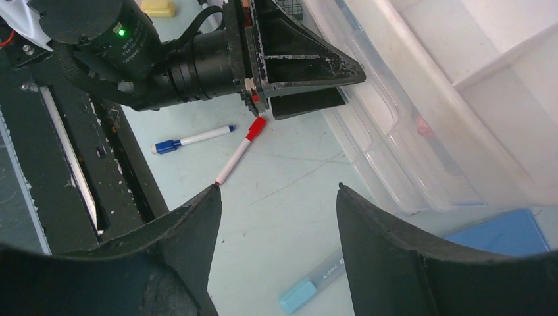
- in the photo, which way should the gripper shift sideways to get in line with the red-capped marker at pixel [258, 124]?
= left
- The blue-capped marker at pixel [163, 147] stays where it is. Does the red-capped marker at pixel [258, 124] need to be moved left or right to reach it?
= left
